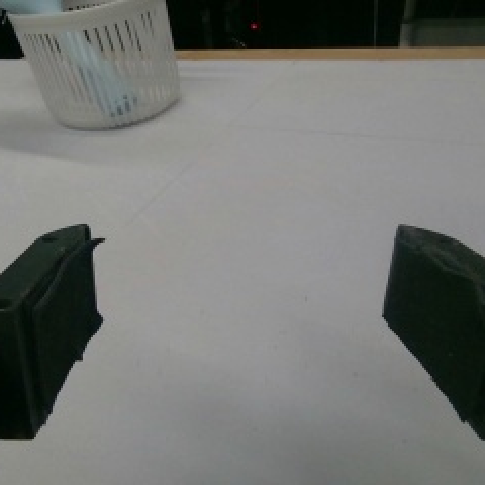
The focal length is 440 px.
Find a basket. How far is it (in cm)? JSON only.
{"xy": [98, 47], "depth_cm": 32.3}
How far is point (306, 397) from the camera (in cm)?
15.5
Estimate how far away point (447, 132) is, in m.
0.28
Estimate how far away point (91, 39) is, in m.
0.32
